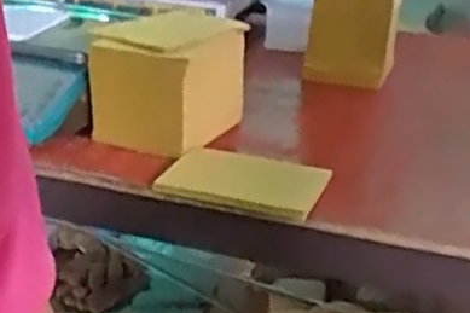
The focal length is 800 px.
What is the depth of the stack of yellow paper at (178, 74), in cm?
95.3
